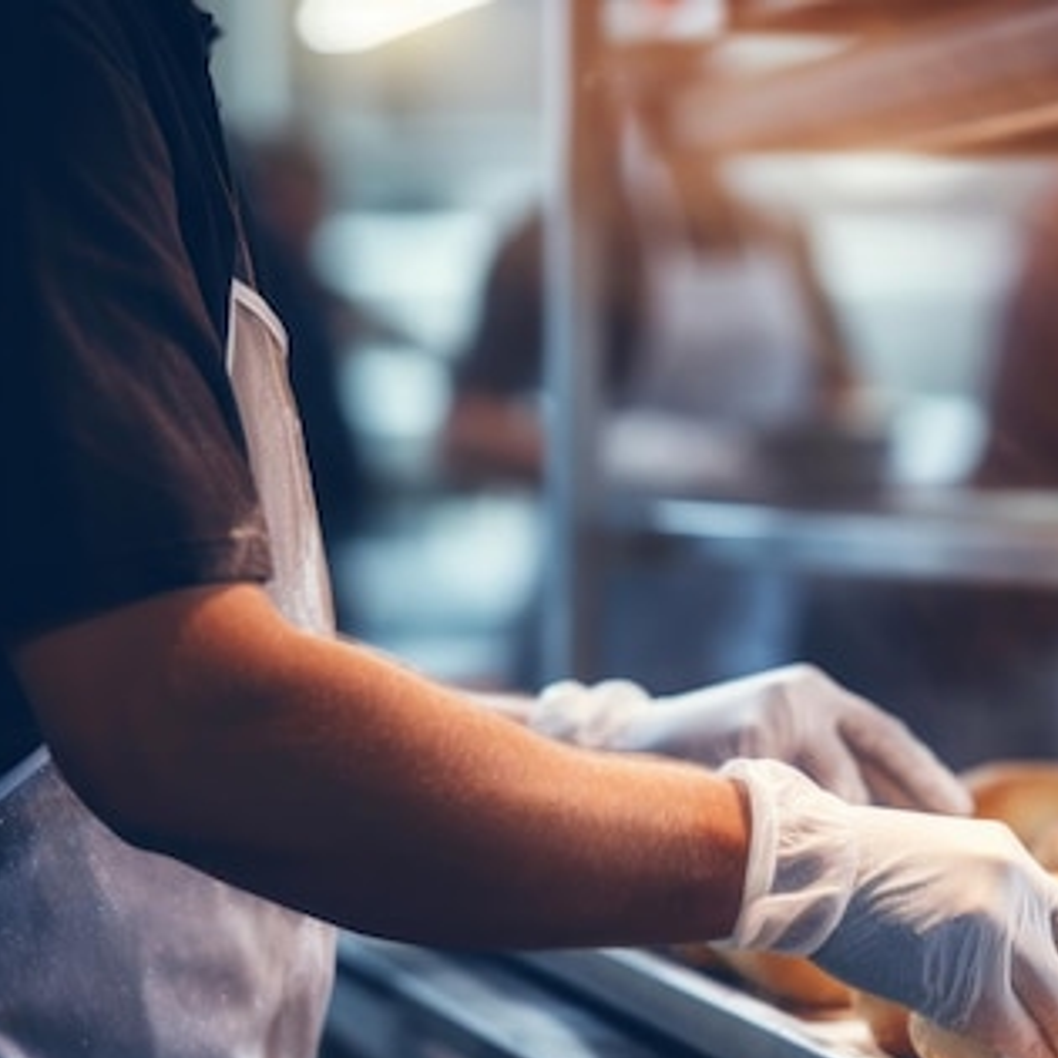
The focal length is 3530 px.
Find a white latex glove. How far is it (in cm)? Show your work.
Location: (760, 733)
Endpoints: (535, 696), (955, 777)
Span in pixels = √((955 - 535)² + (777 - 696)²) = 428 px
Actual span ≈ 18.6 cm
Depth = focal length × actual span / span in pixels = 3530 × 18.6 / 428 = 153.4 cm
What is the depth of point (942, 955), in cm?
123.5
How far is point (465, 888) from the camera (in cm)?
115.9
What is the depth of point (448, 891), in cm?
115.7
